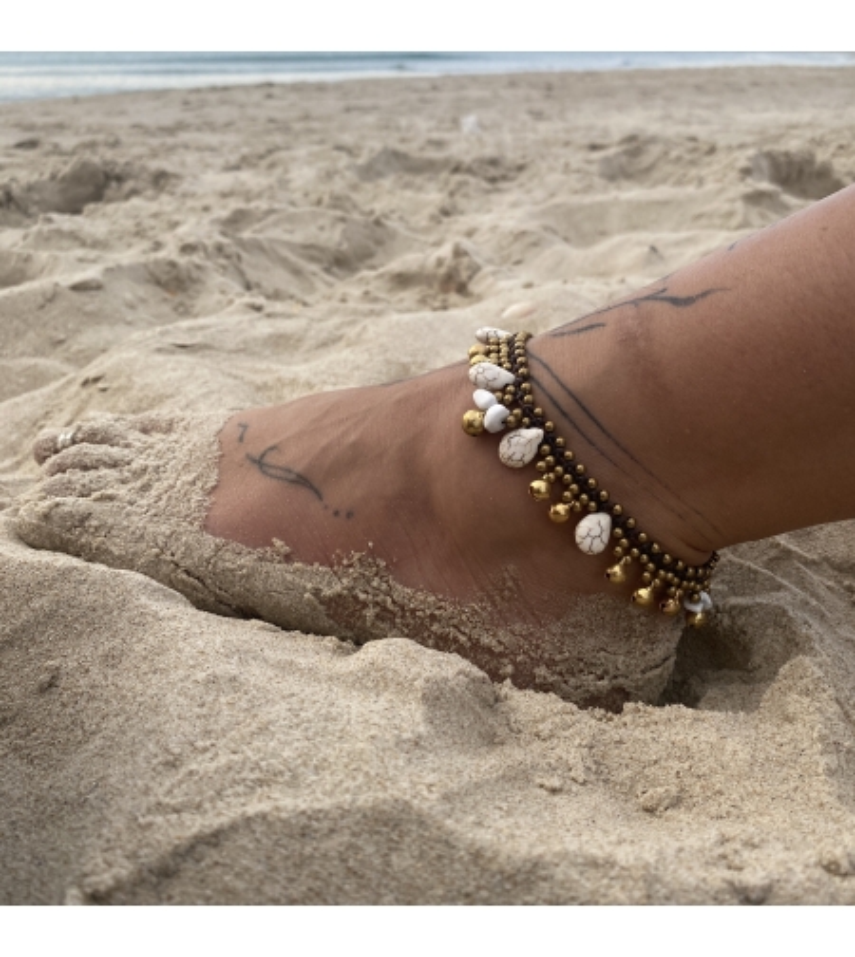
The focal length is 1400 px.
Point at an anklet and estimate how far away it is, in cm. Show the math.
Location: (574, 479)
Edge pixels: (472, 350), (696, 623)
Size in pixels = √((696 - 472)² + (623 - 350)²) = 353 px
Real size ≈ 11.0 cm
Distance = focal length × real size / size in pixels = 1400 × 11.0 / 353 = 43.6 cm
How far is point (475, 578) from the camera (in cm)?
44.6
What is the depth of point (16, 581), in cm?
42.0
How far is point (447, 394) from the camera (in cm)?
46.3
